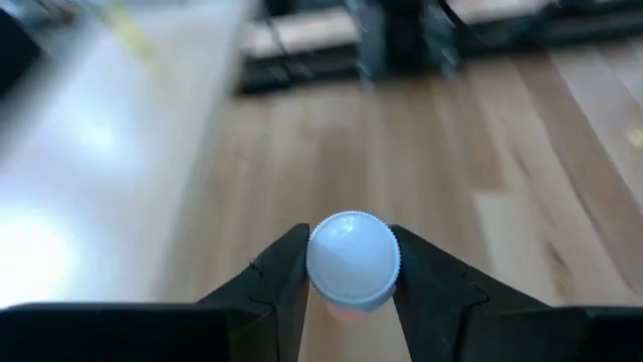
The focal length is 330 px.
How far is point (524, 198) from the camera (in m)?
0.304
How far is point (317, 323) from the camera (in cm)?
28.0
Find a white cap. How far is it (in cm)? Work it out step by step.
Pixel: (354, 259)
Opposite edges: (347, 308), (359, 211)
Span in the image = √((359 - 347)² + (308 - 211)²) = 98 px
Physical span ≈ 2.7 cm
Depth = focal length × physical span / span in the image = 330 × 2.7 / 98 = 9.1 cm
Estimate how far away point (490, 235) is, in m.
0.291
